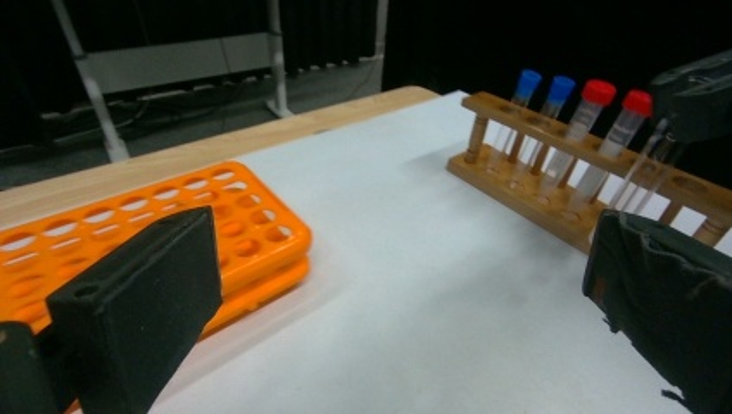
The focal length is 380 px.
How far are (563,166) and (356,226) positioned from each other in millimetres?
193

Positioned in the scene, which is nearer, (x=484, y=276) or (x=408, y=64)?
(x=484, y=276)

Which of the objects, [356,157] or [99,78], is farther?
[99,78]

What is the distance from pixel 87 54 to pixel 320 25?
1292 millimetres

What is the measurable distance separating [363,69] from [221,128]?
44.56 inches

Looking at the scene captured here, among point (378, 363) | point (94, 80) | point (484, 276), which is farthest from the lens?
point (94, 80)

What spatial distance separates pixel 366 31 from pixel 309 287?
2.524m

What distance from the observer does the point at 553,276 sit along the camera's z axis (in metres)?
0.304

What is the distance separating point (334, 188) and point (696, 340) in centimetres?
33.5

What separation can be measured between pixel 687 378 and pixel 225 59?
1.863 m

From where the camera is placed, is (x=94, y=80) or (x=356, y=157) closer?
(x=356, y=157)

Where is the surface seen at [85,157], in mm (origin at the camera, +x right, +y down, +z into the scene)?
(-1144, -203, 1515)

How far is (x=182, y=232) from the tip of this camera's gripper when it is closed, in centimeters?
6.0

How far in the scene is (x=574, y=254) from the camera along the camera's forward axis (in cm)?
32.7

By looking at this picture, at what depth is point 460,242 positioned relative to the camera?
1.084 ft

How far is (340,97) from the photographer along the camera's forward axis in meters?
2.102

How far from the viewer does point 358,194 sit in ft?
1.241

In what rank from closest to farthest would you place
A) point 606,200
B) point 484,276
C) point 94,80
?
point 484,276
point 606,200
point 94,80

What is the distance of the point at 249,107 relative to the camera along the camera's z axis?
1948 mm

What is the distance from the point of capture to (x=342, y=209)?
1.171 ft

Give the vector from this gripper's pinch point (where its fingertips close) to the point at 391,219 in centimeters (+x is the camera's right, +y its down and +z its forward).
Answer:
(1.4, 0.4, 23.5)

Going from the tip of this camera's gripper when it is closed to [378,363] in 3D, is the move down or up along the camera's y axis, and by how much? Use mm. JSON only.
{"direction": "down", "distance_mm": 91}

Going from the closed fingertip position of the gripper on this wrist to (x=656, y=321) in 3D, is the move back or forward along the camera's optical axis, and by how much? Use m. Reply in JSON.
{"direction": "back", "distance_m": 0.045}

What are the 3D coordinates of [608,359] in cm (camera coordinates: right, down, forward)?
(16.2, 10.2, 24.8)

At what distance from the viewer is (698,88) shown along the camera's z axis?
16.6 cm

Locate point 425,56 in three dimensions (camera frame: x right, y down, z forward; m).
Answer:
(0.220, -0.561, 1.384)

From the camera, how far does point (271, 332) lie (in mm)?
250
